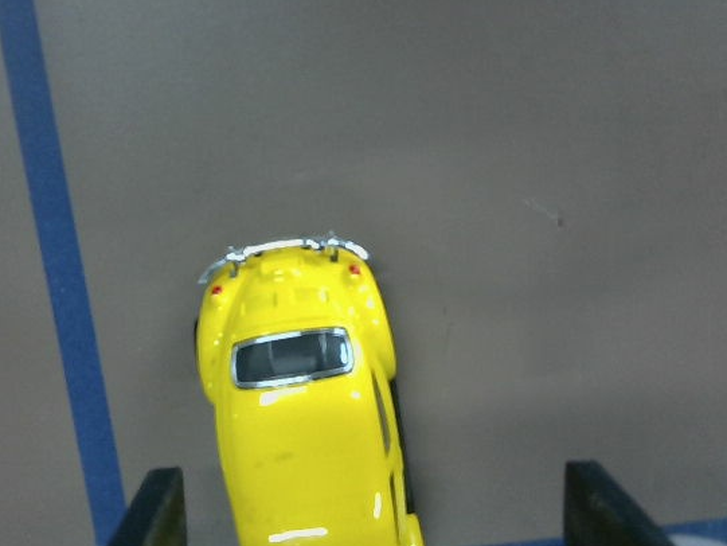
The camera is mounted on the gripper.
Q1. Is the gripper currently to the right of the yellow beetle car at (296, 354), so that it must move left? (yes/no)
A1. yes

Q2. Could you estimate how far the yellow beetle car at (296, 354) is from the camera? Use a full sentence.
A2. In camera coordinates, the yellow beetle car at (296, 354) has a depth of 0.132 m.

